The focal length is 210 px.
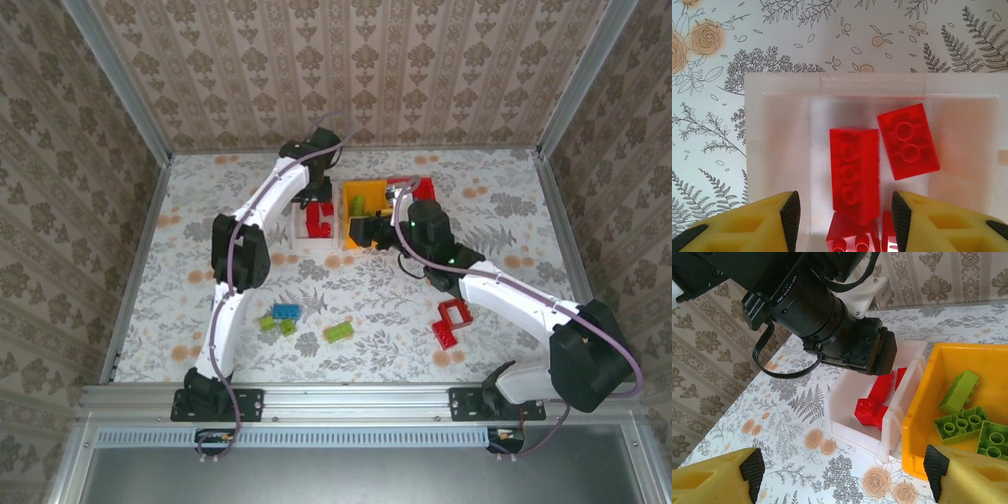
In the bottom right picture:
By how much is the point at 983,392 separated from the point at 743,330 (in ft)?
2.20

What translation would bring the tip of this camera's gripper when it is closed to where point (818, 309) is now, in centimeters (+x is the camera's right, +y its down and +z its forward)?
(-2.1, -9.5, 8.5)

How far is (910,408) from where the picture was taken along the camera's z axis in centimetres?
25.2

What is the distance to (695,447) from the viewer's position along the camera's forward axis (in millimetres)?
557

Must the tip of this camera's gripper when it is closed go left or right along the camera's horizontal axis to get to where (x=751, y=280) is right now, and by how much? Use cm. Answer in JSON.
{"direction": "left", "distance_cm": 6.1}

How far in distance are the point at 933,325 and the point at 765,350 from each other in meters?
0.56

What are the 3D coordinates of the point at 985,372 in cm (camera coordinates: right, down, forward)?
(20.2, -0.7, 28.4)

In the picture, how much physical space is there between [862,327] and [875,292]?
0.05 metres

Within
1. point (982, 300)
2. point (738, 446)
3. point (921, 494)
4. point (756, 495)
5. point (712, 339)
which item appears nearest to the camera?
point (756, 495)

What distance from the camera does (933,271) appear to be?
17.40 inches

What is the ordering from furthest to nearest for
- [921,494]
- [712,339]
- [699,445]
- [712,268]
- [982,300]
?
1. [712,339]
2. [699,445]
3. [982,300]
4. [921,494]
5. [712,268]

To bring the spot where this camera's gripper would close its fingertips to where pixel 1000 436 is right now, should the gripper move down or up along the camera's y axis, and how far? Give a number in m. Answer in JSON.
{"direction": "down", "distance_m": 0.029}

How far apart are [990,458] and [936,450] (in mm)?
18

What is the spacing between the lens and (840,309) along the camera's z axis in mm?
204

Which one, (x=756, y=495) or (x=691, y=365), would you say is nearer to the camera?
(x=756, y=495)

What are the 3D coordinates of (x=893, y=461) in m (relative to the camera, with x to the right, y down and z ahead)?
(0.076, 0.122, 0.300)

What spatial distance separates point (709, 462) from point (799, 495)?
1.001 feet

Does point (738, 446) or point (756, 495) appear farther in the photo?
point (738, 446)

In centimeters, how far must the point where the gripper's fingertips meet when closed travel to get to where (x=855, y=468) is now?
25.0

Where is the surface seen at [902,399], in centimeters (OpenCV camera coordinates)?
(8.1, 2.8, 27.2)

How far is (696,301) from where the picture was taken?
1.842ft

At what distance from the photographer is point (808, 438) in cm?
39.8

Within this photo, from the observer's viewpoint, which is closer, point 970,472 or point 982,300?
point 970,472

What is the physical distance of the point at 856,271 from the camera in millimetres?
546

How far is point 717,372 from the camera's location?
631 mm

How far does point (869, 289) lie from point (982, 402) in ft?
0.73

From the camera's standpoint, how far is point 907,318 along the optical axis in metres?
0.49
